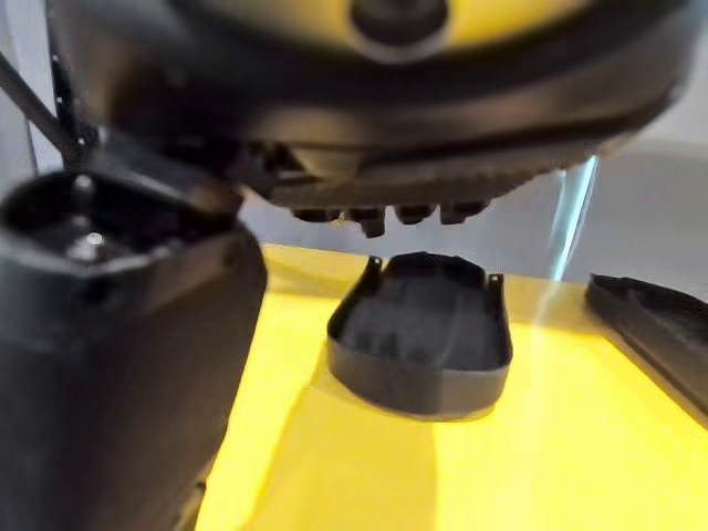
### the depth at the spot at (479, 184), in mm? Roughly is fine. Tell me briefly.
67 mm.

### ok so the spot at (366, 430) and the spot at (94, 272), which one is further away from the camera in this shot
Answer in a sentence.
It would be the spot at (366, 430).

### How far from the camera would you say the spot at (264, 131) is, in mm? Roughly is fine. Tell me briefly.
52 mm from the camera.

### what is distance of the spot at (219, 474) to the camera
Give it in mm. Roughly is fine. Tell me briefly.
About 180 mm from the camera.

### the spot at (242, 435) further than 96 mm from cam
Answer yes or no.
Yes

